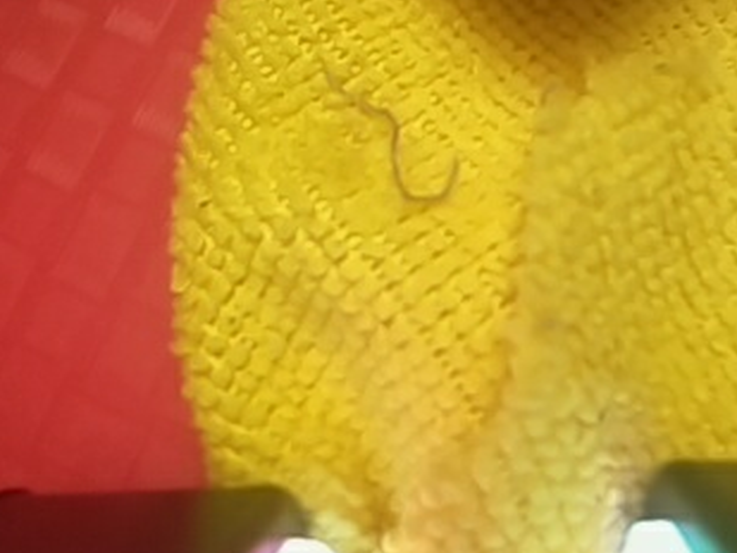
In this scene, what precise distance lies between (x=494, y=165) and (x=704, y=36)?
23 millimetres

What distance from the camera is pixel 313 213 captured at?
0.07m

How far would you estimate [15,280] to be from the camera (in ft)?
0.27

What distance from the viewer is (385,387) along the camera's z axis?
0.229 feet

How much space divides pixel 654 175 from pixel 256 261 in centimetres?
3.7

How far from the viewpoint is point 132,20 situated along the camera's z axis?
0.281 feet

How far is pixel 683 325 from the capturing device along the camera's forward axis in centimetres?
6.7

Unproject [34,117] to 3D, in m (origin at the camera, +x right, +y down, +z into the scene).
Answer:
(-0.036, -0.017, 0.086)

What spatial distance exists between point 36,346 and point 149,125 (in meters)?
0.03

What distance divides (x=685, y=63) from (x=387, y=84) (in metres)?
0.03

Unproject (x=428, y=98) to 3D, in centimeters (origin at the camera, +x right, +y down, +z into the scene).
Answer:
(0.6, -1.7, 7.5)

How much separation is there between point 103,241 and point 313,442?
0.101 feet

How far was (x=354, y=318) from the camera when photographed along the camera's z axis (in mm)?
71

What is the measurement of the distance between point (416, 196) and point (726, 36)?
32 mm

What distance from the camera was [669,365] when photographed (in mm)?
67

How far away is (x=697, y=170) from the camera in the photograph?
68mm

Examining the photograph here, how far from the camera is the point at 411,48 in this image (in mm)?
76

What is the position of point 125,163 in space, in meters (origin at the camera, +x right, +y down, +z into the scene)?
(-0.025, -0.012, 0.083)
